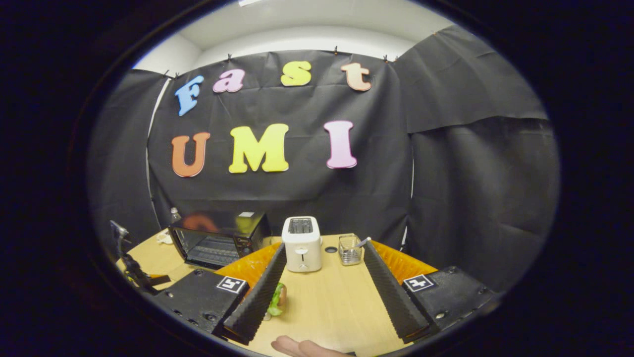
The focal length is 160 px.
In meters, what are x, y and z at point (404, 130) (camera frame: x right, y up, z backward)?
(0.543, 0.371, -0.840)

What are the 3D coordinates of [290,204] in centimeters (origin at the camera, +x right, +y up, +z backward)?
(-15.0, -13.8, -84.1)

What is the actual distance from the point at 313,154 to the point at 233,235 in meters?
0.602

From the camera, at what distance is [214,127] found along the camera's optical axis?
29.47 inches

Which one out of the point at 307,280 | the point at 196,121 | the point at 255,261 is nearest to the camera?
the point at 255,261

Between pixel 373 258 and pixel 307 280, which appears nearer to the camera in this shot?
pixel 373 258

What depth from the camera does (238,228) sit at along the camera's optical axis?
0.441 metres

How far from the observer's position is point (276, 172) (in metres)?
0.824

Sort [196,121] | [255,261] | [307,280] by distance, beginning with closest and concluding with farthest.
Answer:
[255,261] → [307,280] → [196,121]

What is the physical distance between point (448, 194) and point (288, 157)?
861 mm

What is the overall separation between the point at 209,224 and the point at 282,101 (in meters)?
0.789

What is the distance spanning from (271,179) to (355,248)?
0.573m

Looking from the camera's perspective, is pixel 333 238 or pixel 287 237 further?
pixel 333 238

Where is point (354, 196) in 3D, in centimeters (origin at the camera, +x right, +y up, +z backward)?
(20.3, -9.2, -86.6)

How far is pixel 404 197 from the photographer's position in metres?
0.887

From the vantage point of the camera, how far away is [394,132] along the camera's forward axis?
2.753 ft

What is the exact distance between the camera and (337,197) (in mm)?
859

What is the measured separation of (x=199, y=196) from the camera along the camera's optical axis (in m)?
0.763

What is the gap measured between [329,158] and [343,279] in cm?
65.1

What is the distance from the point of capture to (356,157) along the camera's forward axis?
2.777 ft

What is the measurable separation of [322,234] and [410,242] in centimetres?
59.4

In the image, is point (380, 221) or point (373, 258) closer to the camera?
point (373, 258)

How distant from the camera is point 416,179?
82.5 centimetres
